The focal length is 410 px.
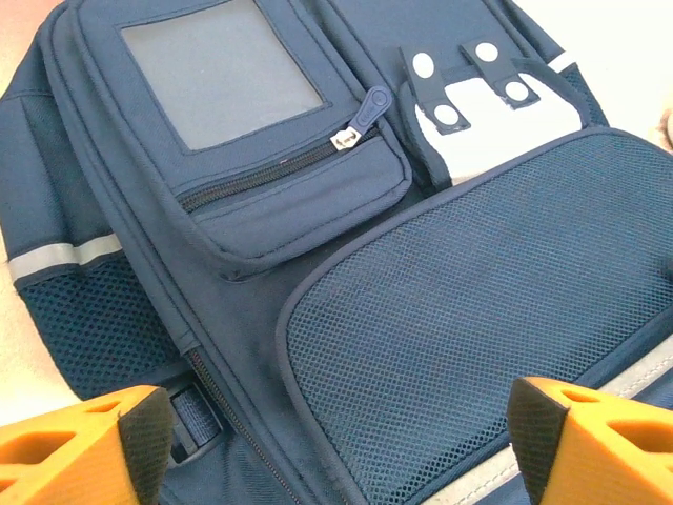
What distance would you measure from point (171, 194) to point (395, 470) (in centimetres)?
14.3

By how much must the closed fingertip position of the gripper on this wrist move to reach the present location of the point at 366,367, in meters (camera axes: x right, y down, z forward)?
(0.011, 0.010, 0.067)

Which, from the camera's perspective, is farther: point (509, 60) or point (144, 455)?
point (509, 60)

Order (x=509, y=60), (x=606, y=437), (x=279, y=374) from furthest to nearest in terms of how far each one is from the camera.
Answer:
1. (x=509, y=60)
2. (x=279, y=374)
3. (x=606, y=437)

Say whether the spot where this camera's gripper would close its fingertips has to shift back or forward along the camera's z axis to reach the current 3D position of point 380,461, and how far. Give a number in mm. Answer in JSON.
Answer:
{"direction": "forward", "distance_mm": 55}

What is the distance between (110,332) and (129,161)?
0.080 metres

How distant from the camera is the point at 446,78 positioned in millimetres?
243

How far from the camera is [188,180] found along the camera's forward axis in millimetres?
185

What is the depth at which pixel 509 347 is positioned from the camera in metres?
0.170

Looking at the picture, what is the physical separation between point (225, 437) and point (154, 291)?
7.2 centimetres

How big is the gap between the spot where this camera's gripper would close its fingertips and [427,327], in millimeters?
84

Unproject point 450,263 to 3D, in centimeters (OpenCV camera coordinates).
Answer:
(5.2, 0.5, 18.1)

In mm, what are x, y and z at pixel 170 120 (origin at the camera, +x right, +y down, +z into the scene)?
(-77, -63, 196)

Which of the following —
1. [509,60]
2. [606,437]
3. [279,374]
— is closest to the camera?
[606,437]

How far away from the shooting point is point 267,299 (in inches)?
7.17

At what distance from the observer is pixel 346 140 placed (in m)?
0.208

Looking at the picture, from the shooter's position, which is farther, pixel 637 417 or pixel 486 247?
pixel 486 247

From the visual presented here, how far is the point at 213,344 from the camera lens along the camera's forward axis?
17.9cm

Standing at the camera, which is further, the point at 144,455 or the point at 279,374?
the point at 279,374

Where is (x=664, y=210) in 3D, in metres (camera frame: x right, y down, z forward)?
(0.173, -0.022, 0.213)

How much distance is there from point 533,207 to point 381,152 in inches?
3.13

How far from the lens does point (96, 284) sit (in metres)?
0.192

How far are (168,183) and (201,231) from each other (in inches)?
1.08

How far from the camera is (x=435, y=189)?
213 mm

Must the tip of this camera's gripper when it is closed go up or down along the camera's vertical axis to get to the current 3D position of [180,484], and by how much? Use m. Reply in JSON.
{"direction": "down", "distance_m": 0.065}

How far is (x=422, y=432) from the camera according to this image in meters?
0.153
